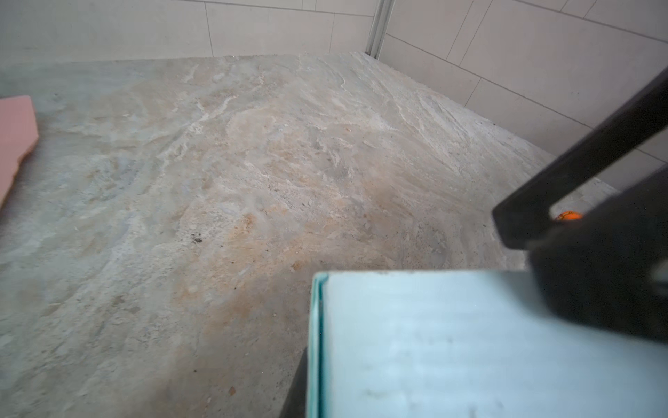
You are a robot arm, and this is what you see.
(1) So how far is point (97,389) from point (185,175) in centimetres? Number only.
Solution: 17.2
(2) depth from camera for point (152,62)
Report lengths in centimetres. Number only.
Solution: 39.1
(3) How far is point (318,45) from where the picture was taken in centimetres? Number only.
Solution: 59.8
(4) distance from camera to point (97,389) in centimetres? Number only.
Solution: 12.5
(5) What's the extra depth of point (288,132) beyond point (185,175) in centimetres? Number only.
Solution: 8.6
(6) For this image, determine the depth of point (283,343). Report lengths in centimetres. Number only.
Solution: 15.5
